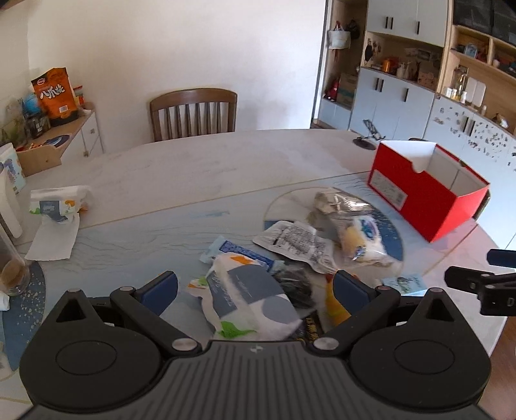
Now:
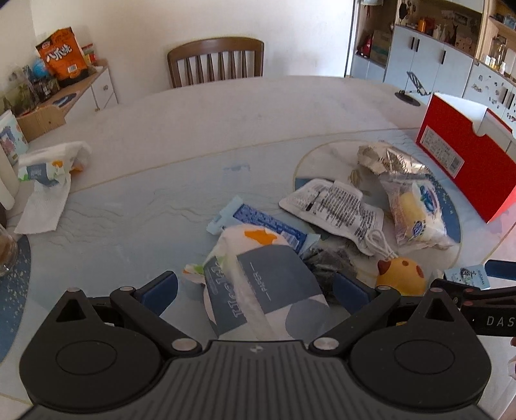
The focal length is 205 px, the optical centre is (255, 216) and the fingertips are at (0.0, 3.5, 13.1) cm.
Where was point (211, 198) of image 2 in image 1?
[200, 237]
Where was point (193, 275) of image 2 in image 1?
[193, 289]
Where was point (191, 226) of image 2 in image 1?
[187, 257]
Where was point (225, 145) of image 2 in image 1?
[207, 195]
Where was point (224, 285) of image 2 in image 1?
[221, 288]
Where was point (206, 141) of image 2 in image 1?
[192, 192]
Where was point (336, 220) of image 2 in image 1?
[296, 250]
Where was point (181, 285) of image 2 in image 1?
[182, 298]
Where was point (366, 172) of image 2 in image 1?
[320, 213]
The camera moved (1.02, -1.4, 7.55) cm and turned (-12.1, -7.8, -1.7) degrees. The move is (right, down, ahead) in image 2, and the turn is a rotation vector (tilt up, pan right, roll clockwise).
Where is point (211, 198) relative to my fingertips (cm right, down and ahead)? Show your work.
In image 1: (200, 237)
Lens distortion: too large to triangulate
Depth by eye ~ 23.0 cm
Right of the camera = (x - centre x) * depth / focal length = (211 - 255) * 23.0 / 205 = -4.9 cm
Down from the camera = (y - centre y) * depth / focal length = (198 - 216) * 23.0 / 205 = -2.0 cm
Offset = (right, down, depth) - fingertips = (-4.9, -2.0, 23.0) - (0.0, 3.5, 13.1) = (-4.9, -5.5, 9.9) cm
Between the fingers? no
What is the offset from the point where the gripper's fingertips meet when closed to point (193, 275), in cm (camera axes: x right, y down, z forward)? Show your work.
In image 1: (193, 289)
Lens distortion: too large to triangulate
Depth by eye ~ 16.3 cm
Right of the camera ~ -5.2 cm
Down from the camera ~ 5.0 cm
Offset = (right, down, depth) - fingertips = (-5.2, 5.0, 16.3) - (0.0, 3.5, 13.1) = (-5.2, 1.5, 3.2) cm
Between the fingers? no
